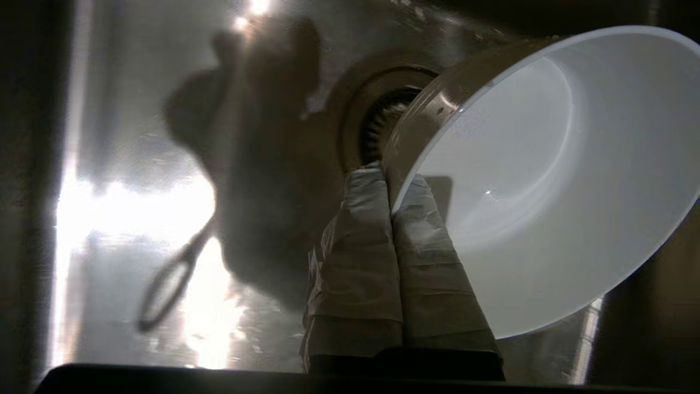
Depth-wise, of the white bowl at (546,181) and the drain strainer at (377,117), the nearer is the white bowl.
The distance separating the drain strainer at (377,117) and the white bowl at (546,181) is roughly fourteen centimetres.
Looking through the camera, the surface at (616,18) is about thirty-two centimetres away.
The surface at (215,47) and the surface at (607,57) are twenty-three centimetres apart.
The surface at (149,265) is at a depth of twenty-five centimetres.
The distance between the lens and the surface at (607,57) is thirteen centimetres.
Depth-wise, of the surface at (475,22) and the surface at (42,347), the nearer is the surface at (42,347).
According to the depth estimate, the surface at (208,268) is twenty-six centimetres from the camera.
